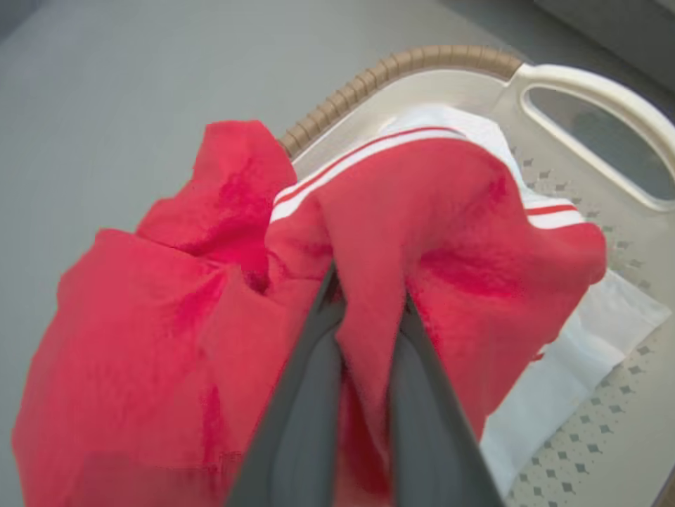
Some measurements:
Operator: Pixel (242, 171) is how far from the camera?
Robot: Roughly 153 mm
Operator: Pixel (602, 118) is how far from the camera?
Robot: Roughly 166 mm
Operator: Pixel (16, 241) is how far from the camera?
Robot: Roughly 333 mm
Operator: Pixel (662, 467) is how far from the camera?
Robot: Roughly 143 mm
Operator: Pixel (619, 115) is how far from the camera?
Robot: Roughly 145 mm
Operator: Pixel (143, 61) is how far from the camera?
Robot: Roughly 366 mm
